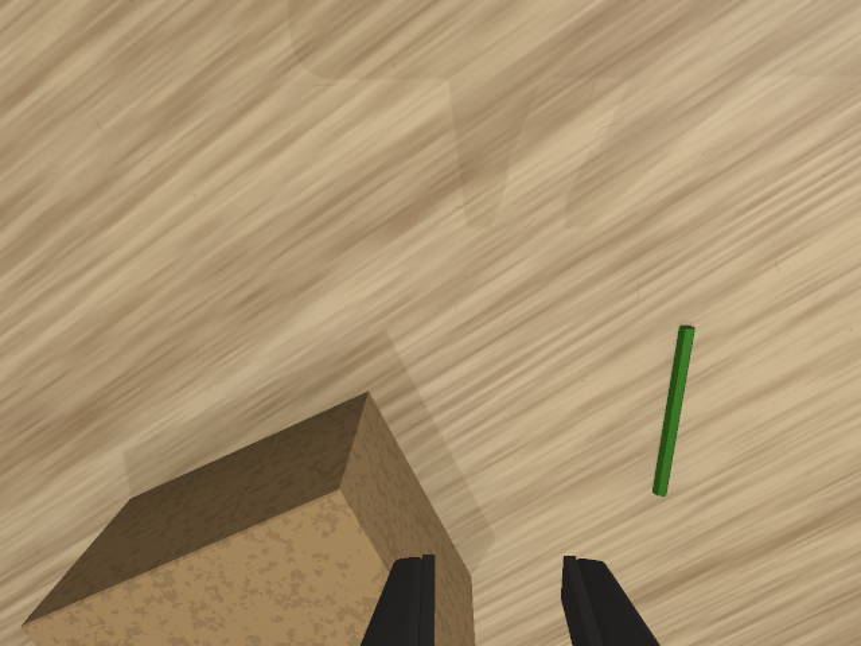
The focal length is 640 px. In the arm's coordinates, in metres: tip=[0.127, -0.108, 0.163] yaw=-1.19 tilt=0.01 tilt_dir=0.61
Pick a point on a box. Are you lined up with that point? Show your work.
Box: at (264, 548)
Going straight down, the gripper lands at: (471, 347)
Error right in the image ≈ -0.062 m
Error up in the image ≈ -0.037 m
Image right, in the arm's axes = (cos(yaw), sin(yaw)) = (cos(-1.19), sin(-1.19)) = (0.372, -0.928)
Image up, in the arm's axes = (-sin(yaw), cos(yaw)) = (0.928, 0.372)
Move = error right × image right + error up × image up = -0.062 × (0.372, -0.928) + (-0.037) × (0.928, 0.372) = (-0.057, 0.044) m
Target = tip + move = (0.127, -0.108) + (-0.057, 0.044) = (0.070, -0.064) m
Distance to move = √((-0.057)² + 0.044²) = 0.072 m
Lined up (within 0.02 m)? 0.072 ≥ 0.02, so no
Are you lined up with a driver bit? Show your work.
Driver bit: at (673, 409)
Going straight down, the gripper lands at: (471, 347)
Error right in the image ≈ 0.077 m
Error up in the image ≈ -0.023 m
Image right, in the arm's axes = (cos(yaw), sin(yaw)) = (cos(-1.19), sin(-1.19)) = (0.372, -0.928)
Image up, in the arm's axes = (-sin(yaw), cos(yaw)) = (0.928, 0.372)
Move = error right × image right + error up × image up = 0.077 × (0.372, -0.928) + (-0.023) × (0.928, 0.372) = (0.007, -0.080) m
Target = tip + move = (0.127, -0.108) + (0.007, -0.080) = (0.134, -0.188) m
Distance to move = √(0.007² + (-0.080)²) = 0.080 m
Lined up (within 0.02 m)? 0.080 ≥ 0.02, so no
